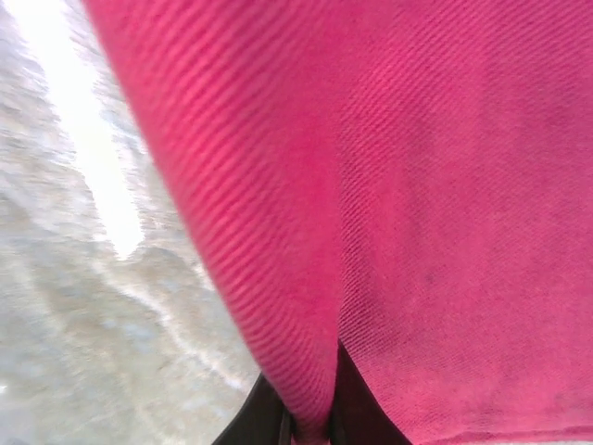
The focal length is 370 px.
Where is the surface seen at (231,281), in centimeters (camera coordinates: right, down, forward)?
(-1.3, 1.1, 6.7)

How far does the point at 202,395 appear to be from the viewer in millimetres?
123

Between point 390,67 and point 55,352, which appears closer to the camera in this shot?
point 390,67

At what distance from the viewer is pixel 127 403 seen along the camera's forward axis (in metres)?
0.121

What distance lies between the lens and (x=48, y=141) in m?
0.082

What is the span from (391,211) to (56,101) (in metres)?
0.081

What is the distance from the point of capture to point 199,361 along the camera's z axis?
116 mm

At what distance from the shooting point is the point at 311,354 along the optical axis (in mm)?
71

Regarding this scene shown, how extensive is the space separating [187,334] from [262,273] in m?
0.057

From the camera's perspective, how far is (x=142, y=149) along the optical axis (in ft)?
0.279

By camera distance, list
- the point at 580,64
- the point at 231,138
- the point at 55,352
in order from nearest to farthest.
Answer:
the point at 231,138 < the point at 580,64 < the point at 55,352

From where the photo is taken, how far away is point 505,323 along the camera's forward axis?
11.5cm

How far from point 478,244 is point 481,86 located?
4.1cm

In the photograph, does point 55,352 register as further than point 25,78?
Yes

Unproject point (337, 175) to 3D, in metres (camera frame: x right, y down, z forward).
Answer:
(0.009, -0.011, 0.085)

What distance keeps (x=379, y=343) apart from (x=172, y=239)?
6.7 cm

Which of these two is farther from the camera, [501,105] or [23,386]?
[23,386]

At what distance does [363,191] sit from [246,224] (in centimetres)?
3.5

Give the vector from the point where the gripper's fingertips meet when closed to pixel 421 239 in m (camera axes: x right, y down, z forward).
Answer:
(0.030, -0.031, 0.002)

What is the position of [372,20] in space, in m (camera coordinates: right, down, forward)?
(0.015, -0.042, 0.076)

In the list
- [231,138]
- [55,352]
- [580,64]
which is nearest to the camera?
[231,138]

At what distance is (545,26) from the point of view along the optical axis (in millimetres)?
81

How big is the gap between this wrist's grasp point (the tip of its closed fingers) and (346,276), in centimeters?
2.3

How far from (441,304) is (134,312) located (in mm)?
90

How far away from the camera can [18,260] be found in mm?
94

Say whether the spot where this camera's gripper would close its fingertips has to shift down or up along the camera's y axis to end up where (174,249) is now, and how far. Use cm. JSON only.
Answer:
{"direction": "up", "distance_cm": 2.8}

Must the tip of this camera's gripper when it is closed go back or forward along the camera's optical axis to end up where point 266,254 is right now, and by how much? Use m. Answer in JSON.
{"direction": "back", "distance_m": 0.028}
